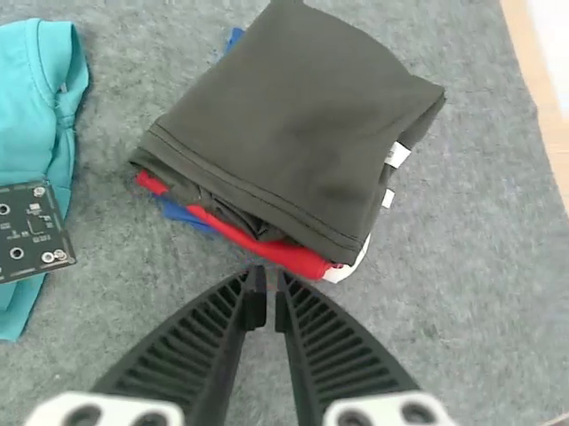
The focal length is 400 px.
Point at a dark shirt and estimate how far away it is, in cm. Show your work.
Location: (293, 124)
Opposite edges: (201, 76), (386, 181)
Apparent size = sqrt((386 - 201)^2 + (181 - 76)^2) = 213 px
Physical size: about 14.1 cm
Distance = focal length * physical size / apparent size = 400 * 14.1 / 213 = 26.5 cm
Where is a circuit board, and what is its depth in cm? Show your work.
Location: (31, 231)
Opposite edges: (23, 184), (38, 272)
Apparent size = sqrt((38 - 23)^2 + (272 - 184)^2) = 89 px
Physical size: about 3.7 cm
Distance = focal length * physical size / apparent size = 400 * 3.7 / 89 = 16.6 cm
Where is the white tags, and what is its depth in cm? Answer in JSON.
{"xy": [396, 157], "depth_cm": 26.4}
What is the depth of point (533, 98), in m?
0.416
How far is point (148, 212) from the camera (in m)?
0.293
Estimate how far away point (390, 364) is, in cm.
8.7
